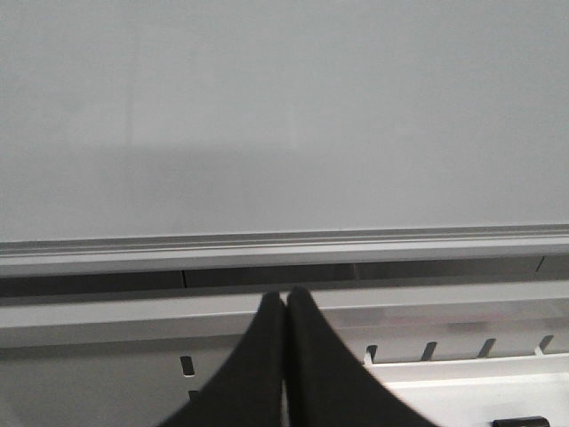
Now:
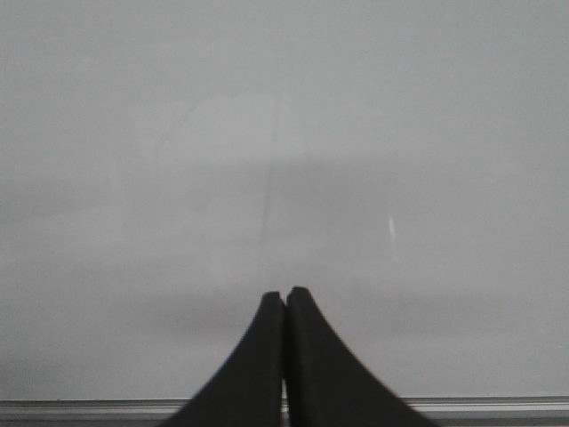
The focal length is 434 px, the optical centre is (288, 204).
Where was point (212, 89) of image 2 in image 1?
out of view
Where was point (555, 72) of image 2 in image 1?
out of view
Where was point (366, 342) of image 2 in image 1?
[248, 168]
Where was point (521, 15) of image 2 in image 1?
out of view
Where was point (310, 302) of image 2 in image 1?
on the gripper
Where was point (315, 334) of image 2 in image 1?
on the gripper
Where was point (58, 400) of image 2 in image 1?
out of view
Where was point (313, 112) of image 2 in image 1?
out of view
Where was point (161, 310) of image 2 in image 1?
out of view
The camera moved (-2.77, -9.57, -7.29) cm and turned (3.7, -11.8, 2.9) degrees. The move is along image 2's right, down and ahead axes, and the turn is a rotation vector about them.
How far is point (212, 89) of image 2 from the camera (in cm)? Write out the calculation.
In image 1: out of view, so can't triangulate
Depth ≈ 26.1 cm
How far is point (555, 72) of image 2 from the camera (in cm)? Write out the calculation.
In image 1: out of view, so can't triangulate
Depth ≈ 24.9 cm
